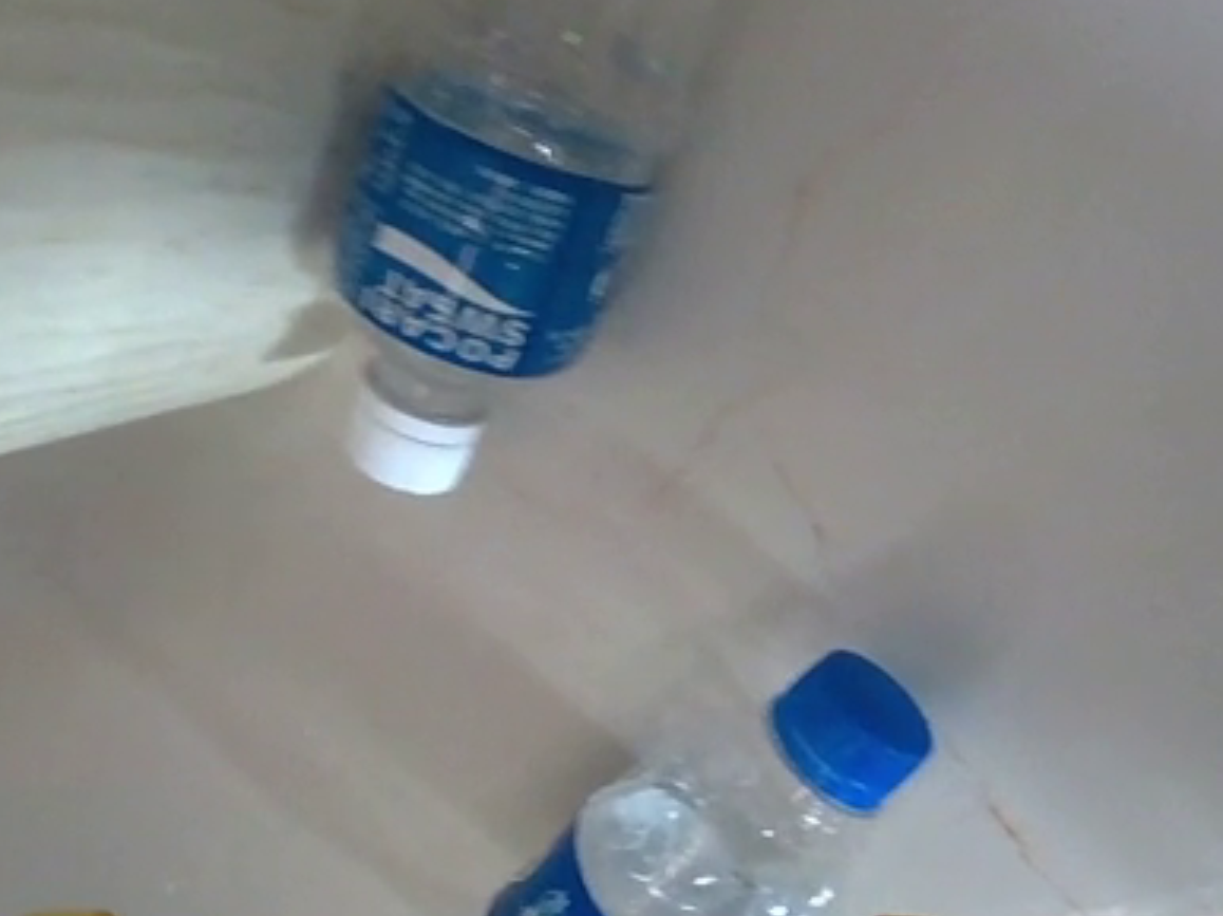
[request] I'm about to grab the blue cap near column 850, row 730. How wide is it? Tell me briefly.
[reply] The blue cap near column 850, row 730: about 0.028 metres.
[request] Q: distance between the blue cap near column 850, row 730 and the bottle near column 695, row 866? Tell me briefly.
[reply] The distance is about 0.044 metres.
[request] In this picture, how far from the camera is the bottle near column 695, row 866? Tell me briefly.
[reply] The camera is 0.263 metres from the bottle near column 695, row 866.
